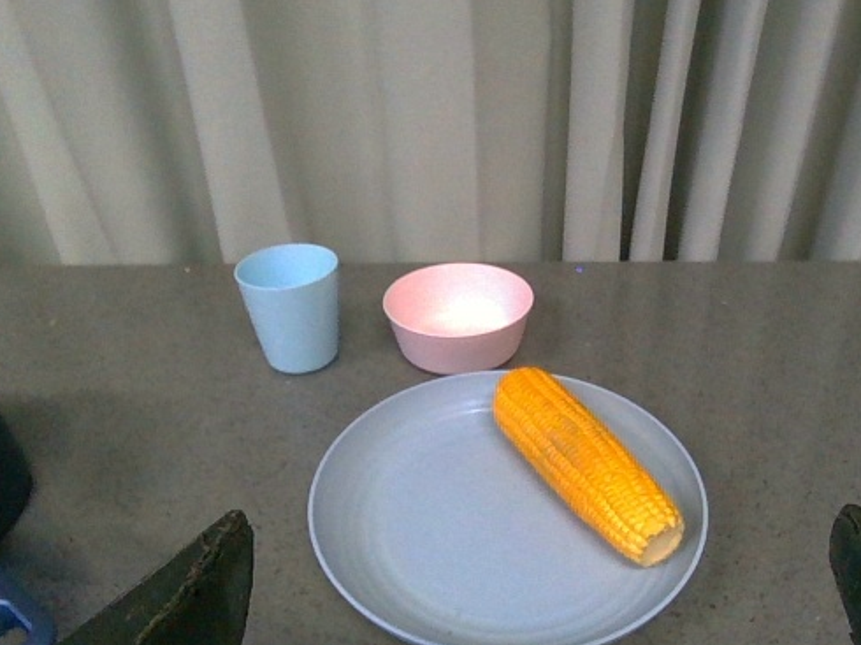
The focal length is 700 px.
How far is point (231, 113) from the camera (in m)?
0.638
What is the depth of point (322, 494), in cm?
40.7
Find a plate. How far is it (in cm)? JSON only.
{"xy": [447, 540], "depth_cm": 40.5}
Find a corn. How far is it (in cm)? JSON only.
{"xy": [586, 461], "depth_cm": 39.4}
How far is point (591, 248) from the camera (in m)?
0.717
